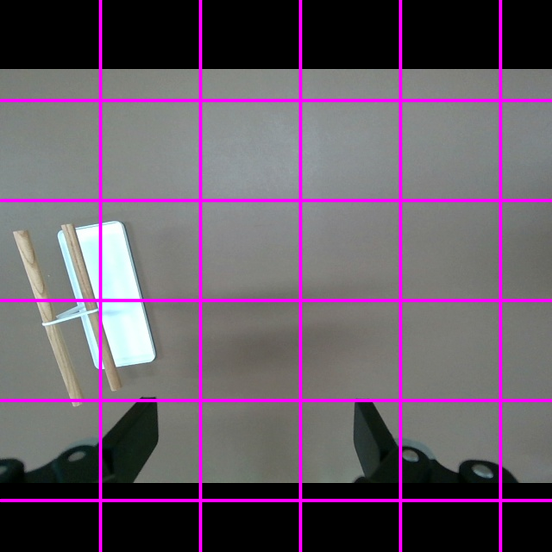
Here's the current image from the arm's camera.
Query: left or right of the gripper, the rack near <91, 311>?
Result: left
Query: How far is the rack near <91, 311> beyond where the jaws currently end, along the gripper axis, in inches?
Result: 11.1
